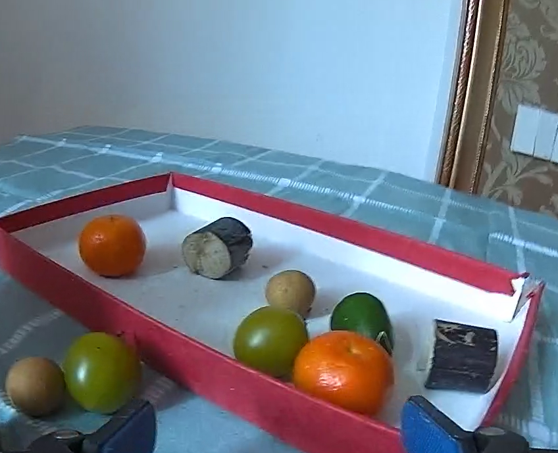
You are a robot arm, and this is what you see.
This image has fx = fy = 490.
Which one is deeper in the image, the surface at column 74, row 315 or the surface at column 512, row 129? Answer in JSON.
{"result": "surface at column 512, row 129"}

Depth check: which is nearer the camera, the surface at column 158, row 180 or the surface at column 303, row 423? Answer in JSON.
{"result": "surface at column 303, row 423"}

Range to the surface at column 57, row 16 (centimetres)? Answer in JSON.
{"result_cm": 94.4}

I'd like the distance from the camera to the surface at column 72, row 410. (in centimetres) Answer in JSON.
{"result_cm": 18.9}

